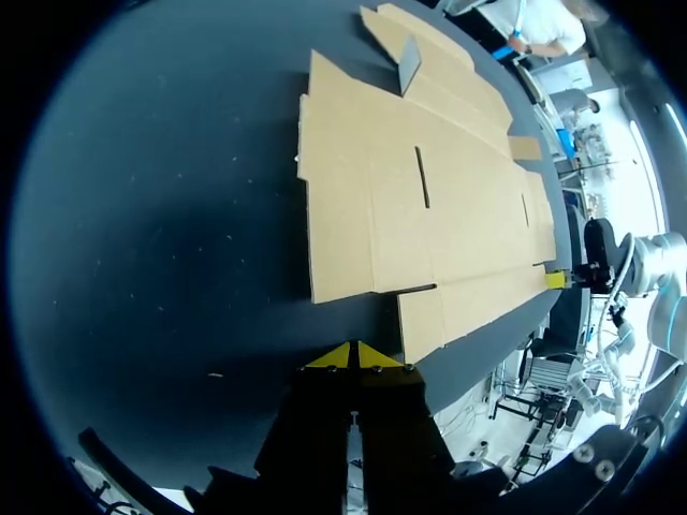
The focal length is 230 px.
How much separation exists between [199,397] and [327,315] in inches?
2.93

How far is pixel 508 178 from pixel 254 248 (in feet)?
0.86

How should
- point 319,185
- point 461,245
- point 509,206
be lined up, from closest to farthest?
point 319,185, point 461,245, point 509,206

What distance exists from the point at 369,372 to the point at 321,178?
0.07 m

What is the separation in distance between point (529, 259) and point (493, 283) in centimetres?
11.1

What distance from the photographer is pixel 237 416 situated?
3.06 inches

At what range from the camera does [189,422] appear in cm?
6.6

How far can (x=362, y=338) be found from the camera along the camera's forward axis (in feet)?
0.36

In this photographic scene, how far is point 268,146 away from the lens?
0.09 m

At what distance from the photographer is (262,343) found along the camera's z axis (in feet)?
0.28

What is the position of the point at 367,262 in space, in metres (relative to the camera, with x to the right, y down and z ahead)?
(0.007, -0.001, 0.106)

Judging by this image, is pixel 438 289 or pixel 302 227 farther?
pixel 438 289

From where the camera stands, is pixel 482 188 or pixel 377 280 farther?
pixel 482 188

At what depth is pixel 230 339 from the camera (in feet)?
0.27

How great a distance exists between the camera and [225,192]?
8.2 cm

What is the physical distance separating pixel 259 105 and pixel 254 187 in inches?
1.91

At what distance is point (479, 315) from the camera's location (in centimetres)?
14.9

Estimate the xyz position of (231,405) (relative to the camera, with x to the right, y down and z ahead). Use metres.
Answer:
(-0.055, 0.064, 0.077)

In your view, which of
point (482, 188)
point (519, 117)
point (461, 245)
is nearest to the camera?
point (461, 245)

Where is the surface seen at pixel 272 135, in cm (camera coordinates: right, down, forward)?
(-3.9, -6.2, 9.1)

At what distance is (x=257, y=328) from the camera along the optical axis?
8.6 centimetres

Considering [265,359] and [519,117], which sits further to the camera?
[519,117]

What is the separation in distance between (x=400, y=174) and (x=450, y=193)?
0.152 feet
